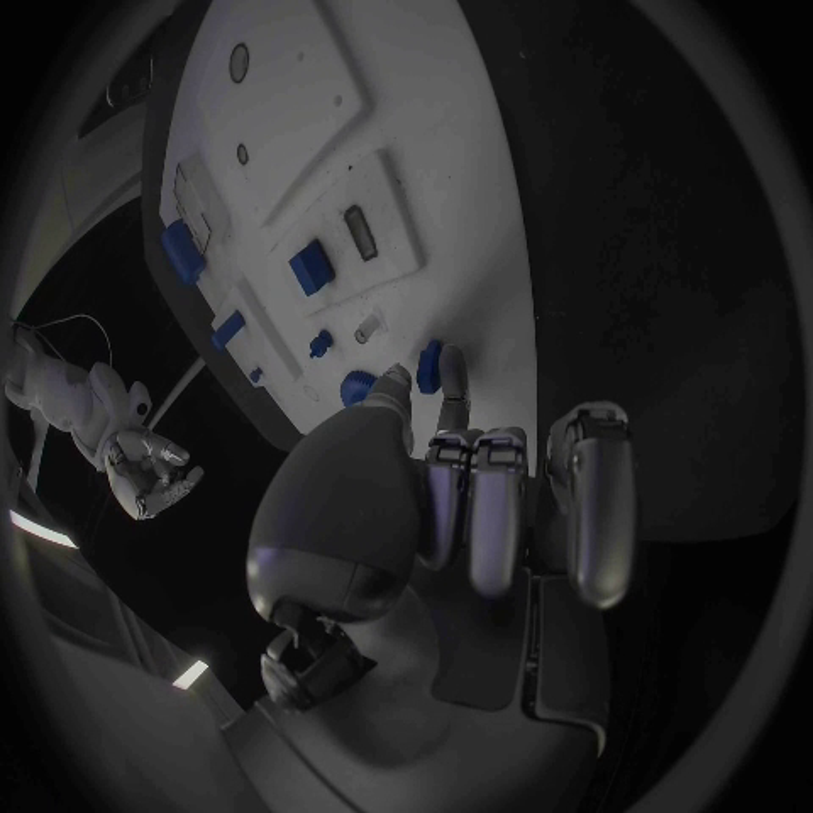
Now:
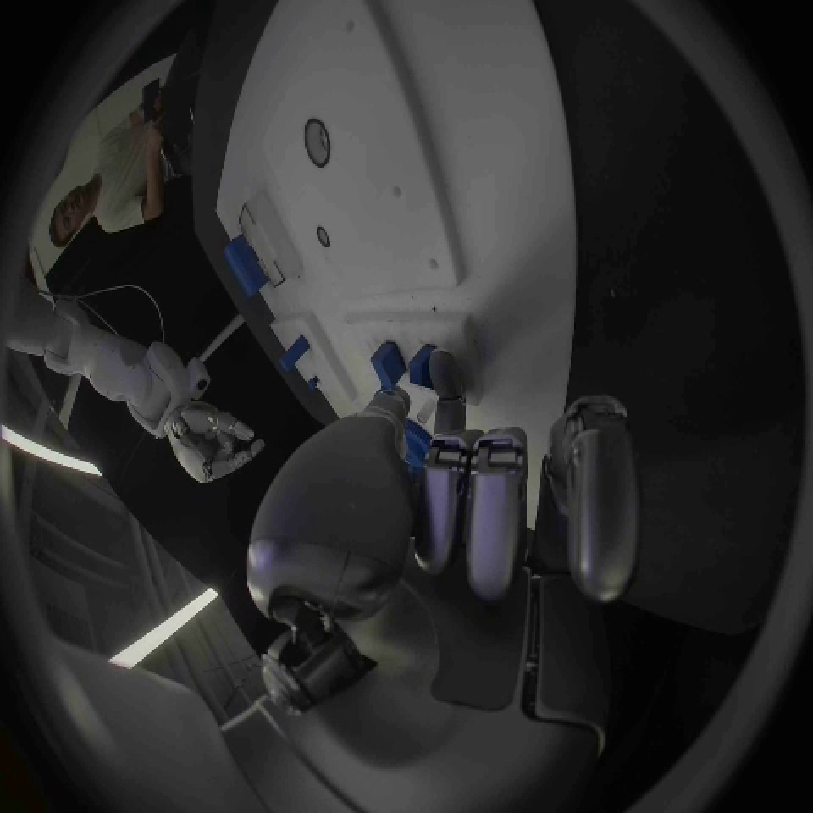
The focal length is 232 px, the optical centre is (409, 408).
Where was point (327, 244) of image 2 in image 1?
[246, 160]
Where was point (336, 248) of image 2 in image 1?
[254, 158]
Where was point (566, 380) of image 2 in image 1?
[515, 170]
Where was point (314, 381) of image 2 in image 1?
[256, 375]
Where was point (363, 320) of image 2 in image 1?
[285, 235]
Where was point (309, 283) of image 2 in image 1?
[237, 237]
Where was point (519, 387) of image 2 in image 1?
[464, 216]
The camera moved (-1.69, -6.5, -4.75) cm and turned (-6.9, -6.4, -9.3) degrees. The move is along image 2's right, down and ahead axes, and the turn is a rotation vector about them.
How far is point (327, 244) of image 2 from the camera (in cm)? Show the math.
In image 1: (246, 160)
Lens distortion: too large to triangulate
Depth by eye: about 13.3 cm
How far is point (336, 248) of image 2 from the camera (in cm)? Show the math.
In image 1: (254, 158)
Lens distortion: too large to triangulate
Depth by eye: about 13.1 cm
